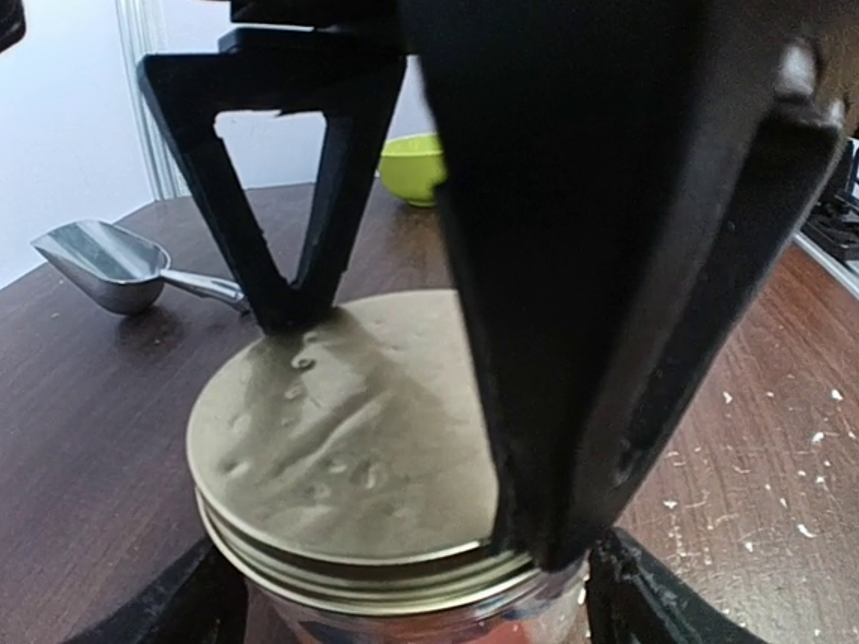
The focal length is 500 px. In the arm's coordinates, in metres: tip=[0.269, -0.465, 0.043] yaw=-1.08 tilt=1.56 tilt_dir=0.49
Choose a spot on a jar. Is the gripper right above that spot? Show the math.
Jar: pixel (340, 457)
Spot straight below the gripper: (415, 560)
Gap right in the picture ~ -0.007 m
Gap up in the picture ~ -0.004 m
Picture right, in the arm's axes = (cos(yaw), sin(yaw)) = (cos(-1.08), sin(-1.08)) = (0.471, -0.882)
Picture up, in the arm's axes = (-sin(yaw), cos(yaw)) = (0.882, 0.471)
Move = gap right * picture right + gap up * picture up = -0.007 * (0.471, -0.882) + (-0.004) * (0.882, 0.471) = (-0.007, 0.004) m
New position = tip + move = (0.269, -0.465) + (-0.007, 0.004) = (0.262, -0.461) m
Distance to move = sqrt((-0.007)**2 + 0.004**2) = 0.008 m
Lined up (within 0.02 m)? 0.008 < 0.02, so yes
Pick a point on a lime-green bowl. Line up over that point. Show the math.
Lime-green bowl: pixel (413, 164)
Spot straight below the gripper: (415, 560)
Gap right in the picture ~ 0.001 m
Gap up in the picture ~ 0.349 m
Picture right, in the arm's axes = (cos(yaw), sin(yaw)) = (cos(-1.08), sin(-1.08)) = (0.471, -0.882)
Picture up, in the arm's axes = (-sin(yaw), cos(yaw)) = (0.882, 0.471)
Move = gap right * picture right + gap up * picture up = 0.001 * (0.471, -0.882) + 0.349 * (0.882, 0.471) = (0.308, 0.163) m
New position = tip + move = (0.269, -0.465) + (0.308, 0.163) = (0.577, -0.302) m
Distance to move = sqrt(0.308**2 + 0.163**2) = 0.348 m
Lined up before moving (within 0.02 m)? 0.348 >= 0.02, so no
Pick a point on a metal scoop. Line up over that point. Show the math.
Metal scoop: pixel (113, 254)
Spot straight below the gripper: (415, 560)
Gap right in the picture ~ -0.209 m
Gap up in the picture ~ 0.228 m
Picture right, in the arm's axes = (cos(yaw), sin(yaw)) = (cos(-1.08), sin(-1.08)) = (0.471, -0.882)
Picture up, in the arm's axes = (-sin(yaw), cos(yaw)) = (0.882, 0.471)
Move = gap right * picture right + gap up * picture up = -0.209 * (0.471, -0.882) + 0.228 * (0.882, 0.471) = (0.103, 0.292) m
New position = tip + move = (0.269, -0.465) + (0.103, 0.292) = (0.372, -0.173) m
Distance to move = sqrt(0.103**2 + 0.292**2) = 0.310 m
Lined up before moving (within 0.02 m)? 0.310 >= 0.02, so no
